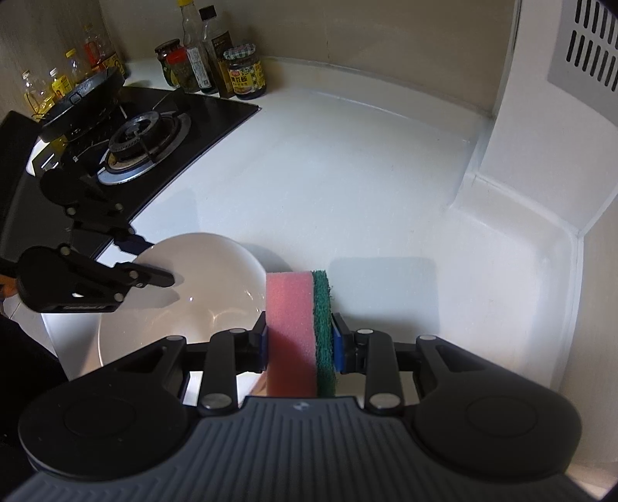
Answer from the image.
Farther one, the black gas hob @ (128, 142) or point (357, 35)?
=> The black gas hob @ (128, 142), I'd say.
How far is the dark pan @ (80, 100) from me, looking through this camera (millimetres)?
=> Somewhere near 476 millimetres.
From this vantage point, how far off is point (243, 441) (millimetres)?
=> Roughly 45 millimetres.
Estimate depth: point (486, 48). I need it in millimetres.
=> The camera is 236 millimetres from point (486, 48).
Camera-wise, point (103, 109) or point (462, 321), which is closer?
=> Point (462, 321) is nearer the lens.
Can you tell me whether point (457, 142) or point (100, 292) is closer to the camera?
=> Point (100, 292) is nearer the lens.
